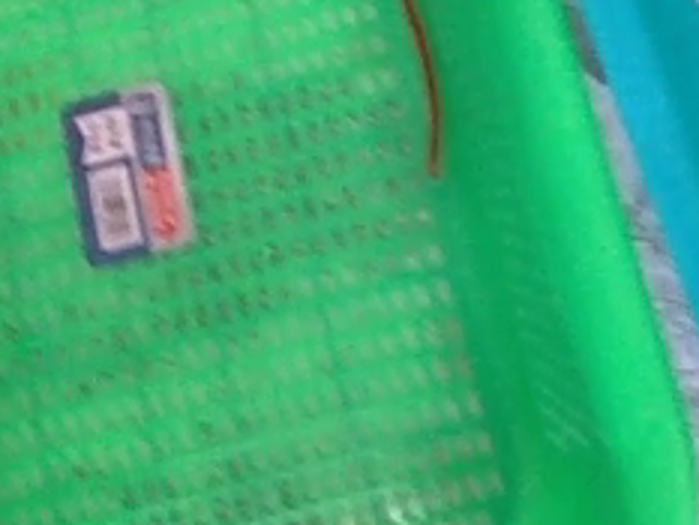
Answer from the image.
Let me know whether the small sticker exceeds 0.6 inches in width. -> Yes.
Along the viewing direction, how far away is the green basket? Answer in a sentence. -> In this image, the depth of the green basket is roughly 13.7 inches.
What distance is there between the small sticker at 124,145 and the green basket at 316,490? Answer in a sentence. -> The straight-line distance between the small sticker at 124,145 and the green basket at 316,490 is 4.9 inches.
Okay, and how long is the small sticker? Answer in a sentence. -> The estimated length of the small sticker is 2.1 inches.
